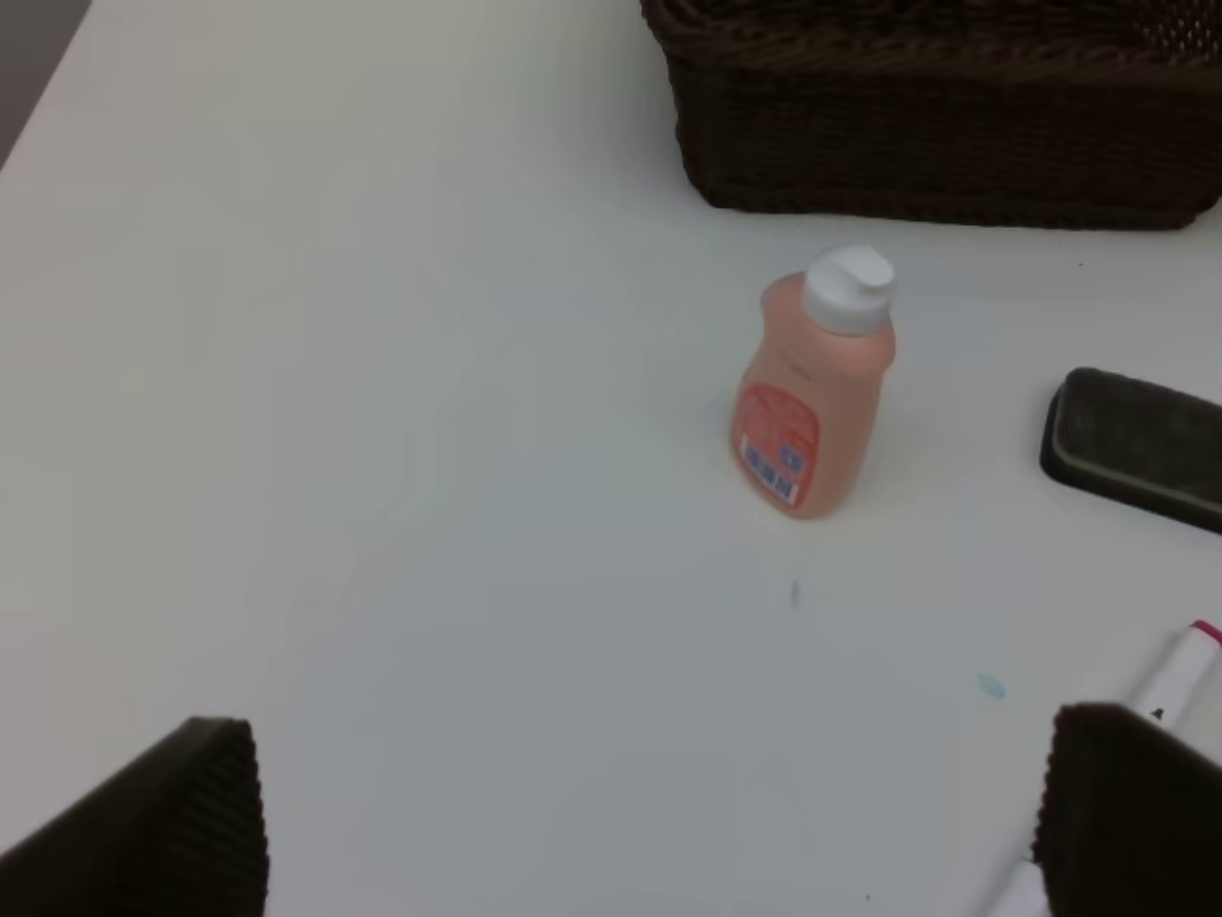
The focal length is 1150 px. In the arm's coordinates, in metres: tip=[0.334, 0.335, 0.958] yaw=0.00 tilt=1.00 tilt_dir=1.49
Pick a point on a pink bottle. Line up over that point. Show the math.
Pink bottle: pixel (816, 388)
Where the gripper would land: below the image
Error right in the image ≈ 0.080 m
Error up in the image ≈ 0.179 m
Image right, in the arm's axes = (cos(yaw), sin(yaw)) = (cos(0.00), sin(0.00)) = (1.000, 0.000)
Image up, in the arm's axes = (-sin(yaw), cos(yaw)) = (0.000, 1.000)
Move = error right × image right + error up × image up = 0.080 × (1.000, 0.000) + 0.179 × (0.000, 1.000) = (0.080, 0.179) m
Target = tip + move = (0.334, 0.335) + (0.080, 0.179) = (0.414, 0.514) m
Length of the move = √(0.080² + 0.179²) = 0.196 m
Lined up before the move (within 0.02 m)? 0.196 ≥ 0.02, so no
